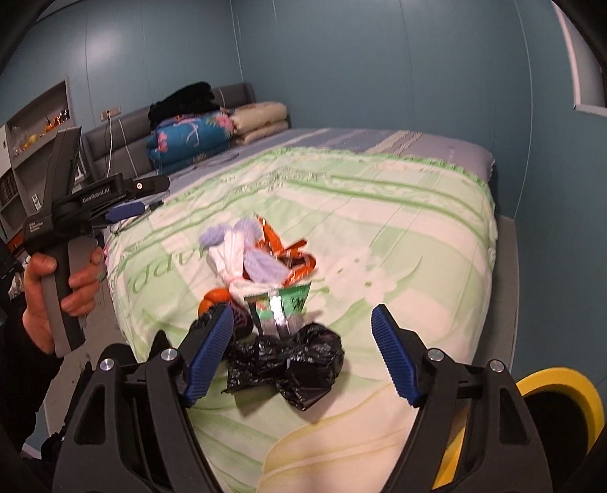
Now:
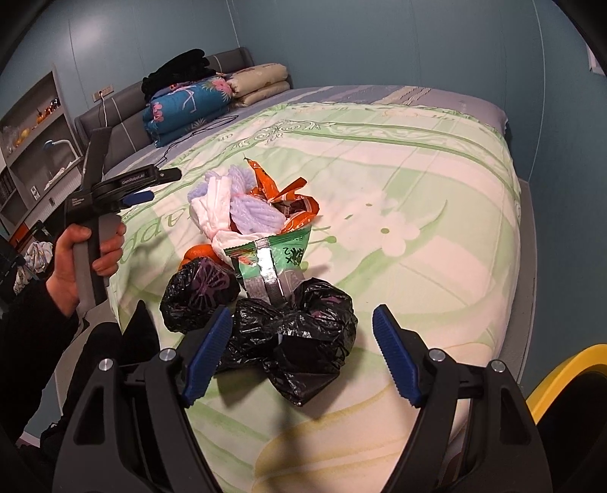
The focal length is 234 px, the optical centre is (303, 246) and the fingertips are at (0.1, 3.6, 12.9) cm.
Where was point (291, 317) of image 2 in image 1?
[298, 349]
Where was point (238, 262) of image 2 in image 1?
[255, 307]
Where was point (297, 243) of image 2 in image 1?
[301, 294]
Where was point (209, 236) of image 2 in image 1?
[226, 282]
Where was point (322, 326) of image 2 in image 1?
[320, 355]
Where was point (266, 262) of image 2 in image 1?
[277, 308]
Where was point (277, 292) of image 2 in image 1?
[285, 331]
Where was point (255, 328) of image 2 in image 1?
[271, 356]
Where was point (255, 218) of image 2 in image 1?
[265, 270]
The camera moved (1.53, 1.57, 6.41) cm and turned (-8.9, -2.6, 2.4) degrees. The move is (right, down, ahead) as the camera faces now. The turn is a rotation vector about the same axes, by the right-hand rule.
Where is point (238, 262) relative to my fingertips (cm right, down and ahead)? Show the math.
Same point in image 1: (255, 307)
Lens distortion: small
With the camera's turn undone = (255, 307) rotated by (8.9, 2.6, -2.4) degrees = (269, 271)
Disparity in x = 269 - 238 = 31 px
Pixels from centre = 269 - 303 = -34 px
Depth = (focal length · move right - pixels from centre · move ahead) / disparity = (234 · 1.53 - (-34) · 6.41) / 31 = (358.02 - (-217.94)) / 31 = 575.96 / 31 = 18.6 cm
Right of the camera ≈ -5.3 cm
Down from the camera ≈ 1.4 cm
Offset = (right, down, depth) - fingertips = (-5.3, 1.4, 18.6) - (0.1, 3.6, 12.9) = (-5.4, -2.2, 5.7) cm
Between the fingers? no
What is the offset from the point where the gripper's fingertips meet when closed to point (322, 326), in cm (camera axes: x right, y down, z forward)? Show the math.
Same point in image 1: (320, 355)
Lens distortion: too large to triangulate
Depth by eye ≈ 12.8 cm
Right of the camera ≈ 1.1 cm
Down from the camera ≈ 4.6 cm
Offset = (right, down, depth) - fingertips = (1.1, 4.6, 12.8) - (0.1, 3.6, 12.9) = (1.0, 1.0, -0.1) cm
Between the fingers? yes
